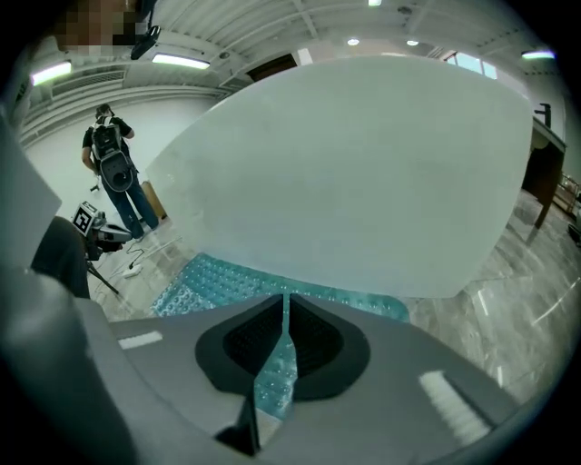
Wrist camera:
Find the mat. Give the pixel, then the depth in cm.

<213, 277>, 63.9 centimeters

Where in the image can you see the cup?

No cup in view, so I can't say.

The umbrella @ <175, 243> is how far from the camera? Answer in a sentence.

I can't spot any umbrella.

